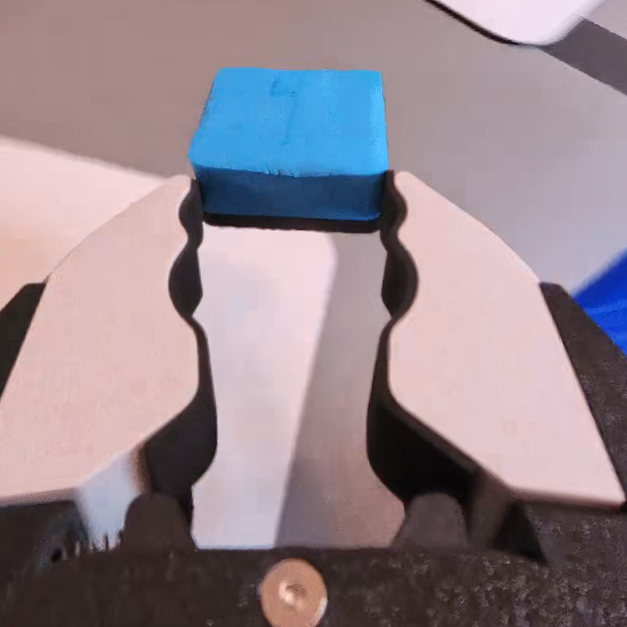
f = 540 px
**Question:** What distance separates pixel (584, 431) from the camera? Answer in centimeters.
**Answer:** ~7 cm.

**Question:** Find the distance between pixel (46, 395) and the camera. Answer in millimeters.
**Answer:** ~75 mm.

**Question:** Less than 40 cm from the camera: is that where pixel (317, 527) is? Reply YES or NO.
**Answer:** YES.

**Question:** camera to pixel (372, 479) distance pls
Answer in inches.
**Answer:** ~8 in.

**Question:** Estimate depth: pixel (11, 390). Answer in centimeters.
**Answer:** ~8 cm.

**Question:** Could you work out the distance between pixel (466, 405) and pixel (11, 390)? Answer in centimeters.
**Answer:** ~6 cm.

